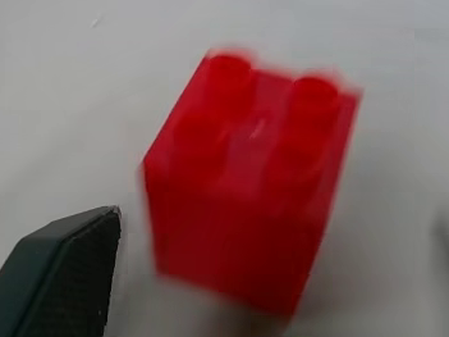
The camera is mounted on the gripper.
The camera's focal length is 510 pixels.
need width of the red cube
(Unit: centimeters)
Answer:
3.1
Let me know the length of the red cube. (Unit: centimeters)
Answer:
4.6
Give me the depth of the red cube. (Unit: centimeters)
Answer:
8.5
